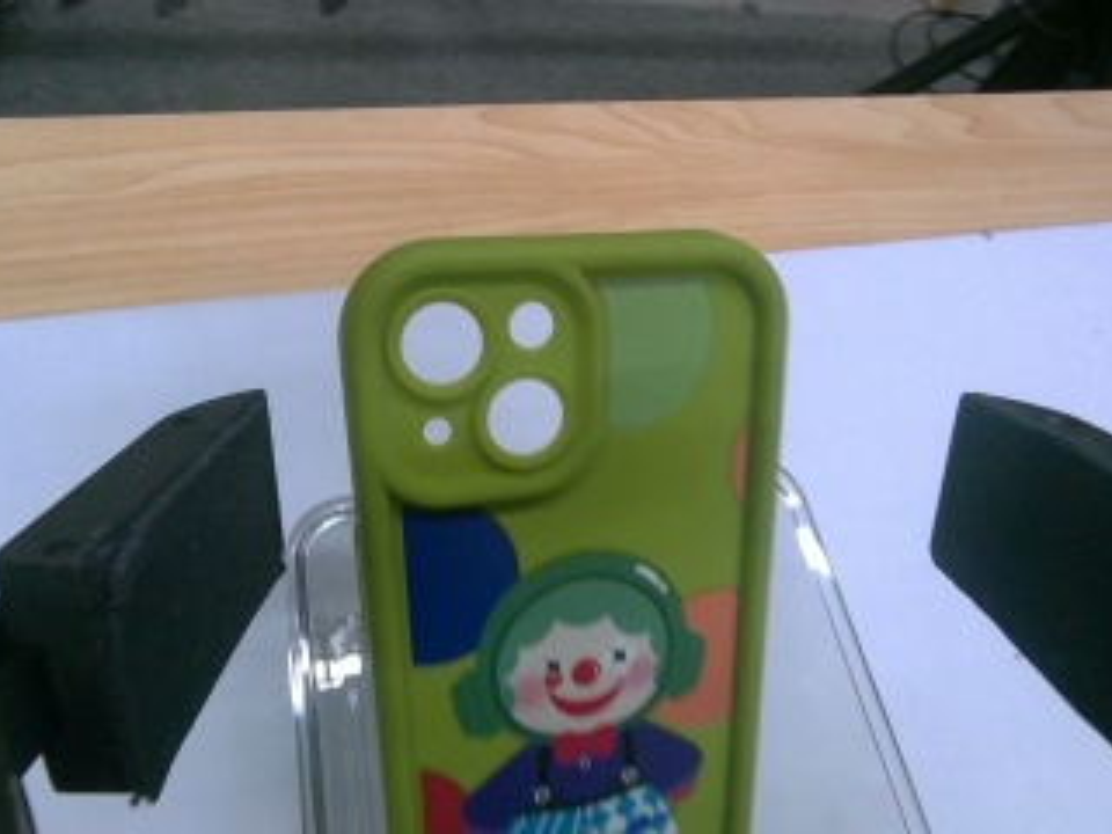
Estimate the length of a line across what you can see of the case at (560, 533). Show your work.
Actual span ≈ 7.5 cm
Opposite edges: (359, 533), (769, 533)
Span in the image = 769 - 359 = 410 px
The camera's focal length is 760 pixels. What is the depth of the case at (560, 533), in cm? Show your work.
Depth = focal length × actual span / span in the image = 760 × 7.5 / 410 = 13.9 cm
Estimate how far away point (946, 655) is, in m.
0.22
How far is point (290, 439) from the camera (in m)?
0.22
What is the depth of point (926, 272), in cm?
29.4
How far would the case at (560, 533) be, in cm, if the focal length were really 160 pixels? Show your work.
Depth = focal length × actual span / span in the image = 160 × 7.5 / 410 = 2.9 cm
